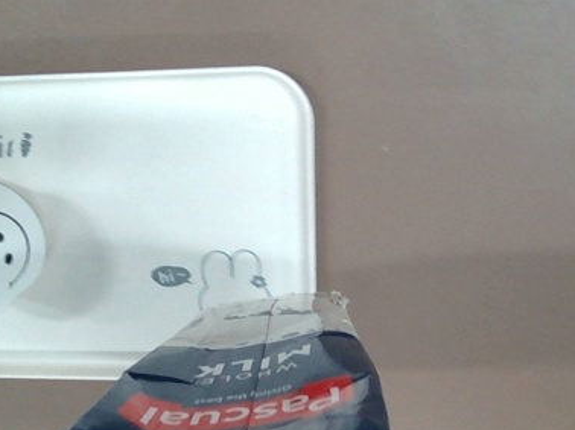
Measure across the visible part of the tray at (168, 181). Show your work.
Physical span ≈ 22.1 cm
Edges: (81, 75), (92, 378)
Apparent span = √((92 - 81)² + (378 - 75)²) = 303 px
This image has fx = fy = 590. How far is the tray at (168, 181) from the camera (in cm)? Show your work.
Depth = focal length × physical span / apparent span = 590 × 22.1 / 303 = 43.0 cm
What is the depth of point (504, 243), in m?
0.397
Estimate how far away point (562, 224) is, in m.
0.389
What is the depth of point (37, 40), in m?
0.369
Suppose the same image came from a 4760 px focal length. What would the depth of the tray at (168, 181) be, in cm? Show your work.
Depth = focal length × physical span / apparent span = 4760 × 22.1 / 303 = 347.2 cm
